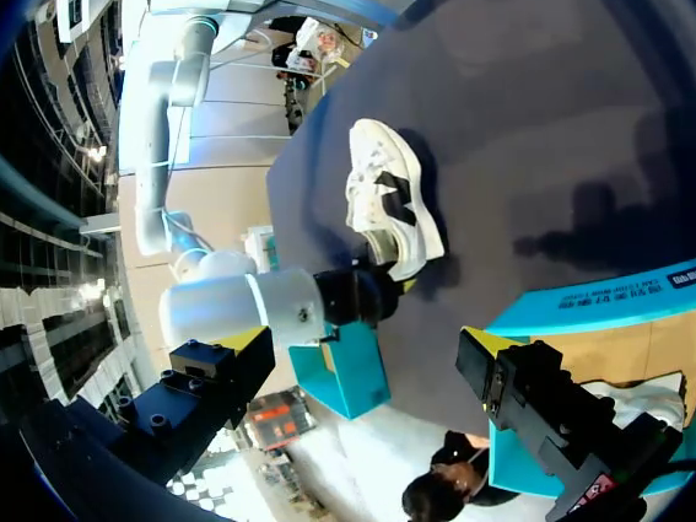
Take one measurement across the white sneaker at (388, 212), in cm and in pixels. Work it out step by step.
Actual size ~ 28.7 cm
Edges: (361, 119), (408, 278)
Size in the image = sqrt((408 - 361)**2 + (278 - 119)**2) = 166 px
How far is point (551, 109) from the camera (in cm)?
27.1
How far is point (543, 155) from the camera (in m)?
0.30
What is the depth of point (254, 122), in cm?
239.0
